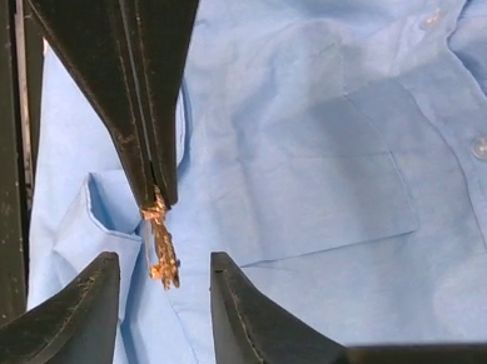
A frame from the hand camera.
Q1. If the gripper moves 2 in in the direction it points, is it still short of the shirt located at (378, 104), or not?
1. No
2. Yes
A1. 2. Yes

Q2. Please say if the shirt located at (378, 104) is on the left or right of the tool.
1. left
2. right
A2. 2. right

